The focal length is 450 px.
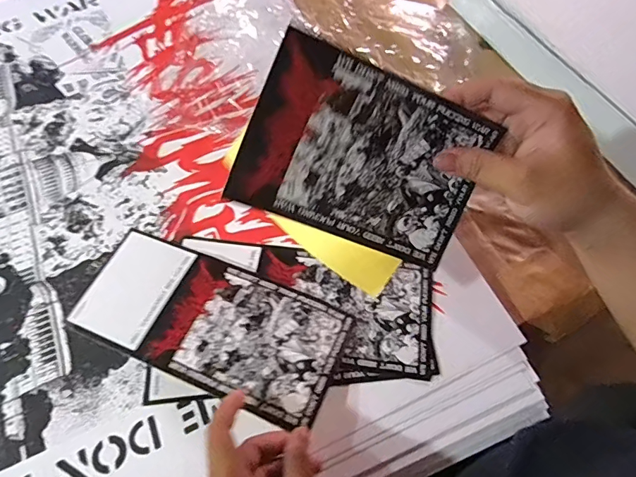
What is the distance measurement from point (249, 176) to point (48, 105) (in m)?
0.364

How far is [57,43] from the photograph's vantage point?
553 mm

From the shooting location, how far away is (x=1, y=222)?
1.371 feet

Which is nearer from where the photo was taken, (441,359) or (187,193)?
(441,359)

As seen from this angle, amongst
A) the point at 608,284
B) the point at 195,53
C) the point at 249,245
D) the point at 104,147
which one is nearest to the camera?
the point at 608,284

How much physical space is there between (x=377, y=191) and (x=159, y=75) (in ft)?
1.172

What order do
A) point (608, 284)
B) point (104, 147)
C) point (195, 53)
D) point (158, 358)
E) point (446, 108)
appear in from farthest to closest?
point (195, 53)
point (104, 147)
point (158, 358)
point (608, 284)
point (446, 108)

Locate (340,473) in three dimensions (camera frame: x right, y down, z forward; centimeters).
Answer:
(1.6, 16.2, 31.0)

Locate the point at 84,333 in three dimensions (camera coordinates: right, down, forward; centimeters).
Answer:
(-18.9, 7.7, 36.4)

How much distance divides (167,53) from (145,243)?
263mm

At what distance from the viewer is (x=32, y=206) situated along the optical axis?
1.401 ft

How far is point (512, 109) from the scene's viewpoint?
261 mm

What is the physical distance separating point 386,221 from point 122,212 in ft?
0.869

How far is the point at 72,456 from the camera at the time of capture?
12.51 inches

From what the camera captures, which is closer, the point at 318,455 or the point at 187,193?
the point at 318,455

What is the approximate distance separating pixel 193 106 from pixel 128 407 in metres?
0.297

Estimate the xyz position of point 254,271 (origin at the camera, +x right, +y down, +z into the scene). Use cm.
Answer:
(-5.4, 2.8, 38.1)

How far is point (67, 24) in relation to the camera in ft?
1.870

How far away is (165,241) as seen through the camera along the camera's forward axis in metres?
0.403

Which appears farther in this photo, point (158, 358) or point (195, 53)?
point (195, 53)

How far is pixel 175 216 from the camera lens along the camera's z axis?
16.44 inches

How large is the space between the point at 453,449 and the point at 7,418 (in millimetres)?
330

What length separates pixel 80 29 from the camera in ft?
1.853
